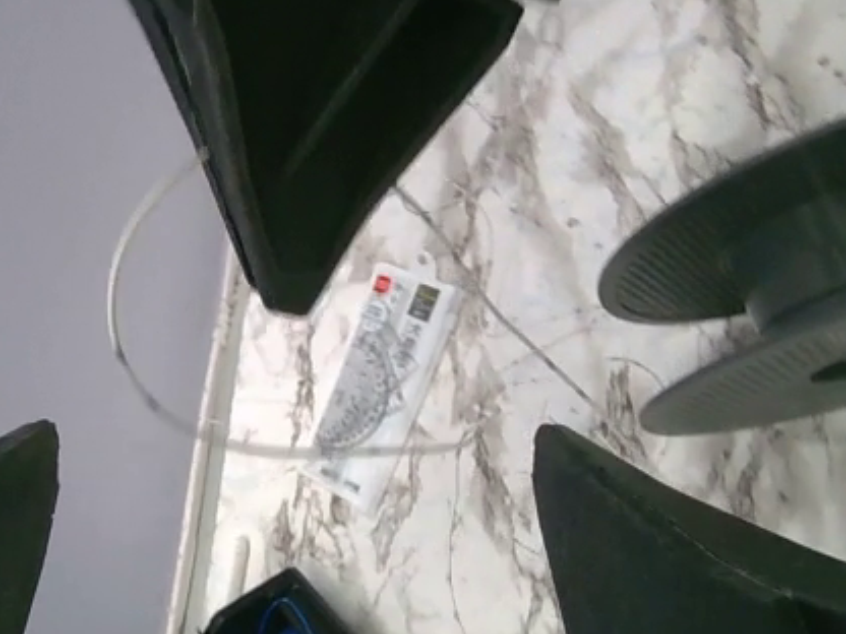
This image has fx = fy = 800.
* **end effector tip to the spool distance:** 27.4cm.
